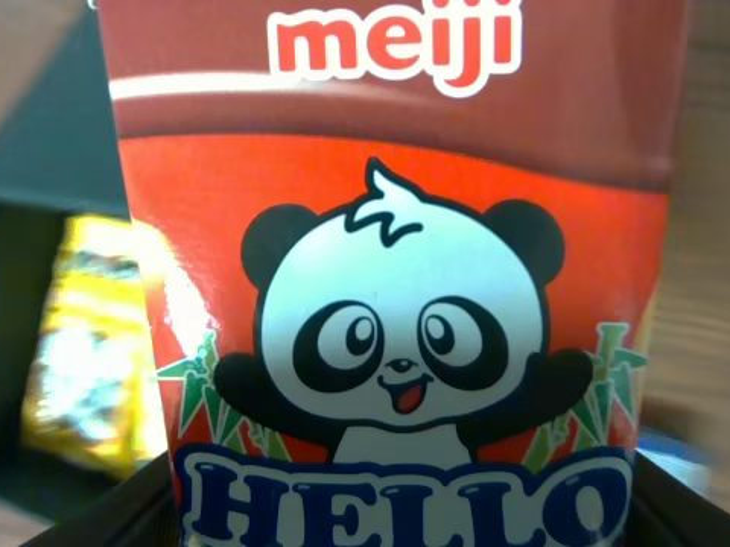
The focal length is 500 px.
How far away does pixel (95, 283) sit from the point where this was shot?
34.3 cm

I want to know how far pixel (315, 262) is from the camera.
5.9 cm

What is the true 3D distance from pixel (301, 496) to pixel (315, 262)?
2.9 cm

distance from camera to pixel (555, 202)?
5.7 cm

which one closer to camera, pixel (209, 488) or pixel (721, 210)?
pixel (209, 488)

Distance from camera: which is greater, pixel (301, 496) or pixel (41, 128)?
pixel (41, 128)

Estimate the real-world distance between pixel (721, 210) and pixel (95, 283).
37.6 cm

Give the 3D distance separating pixel (209, 488) and pixel (555, 202).
5.5 cm

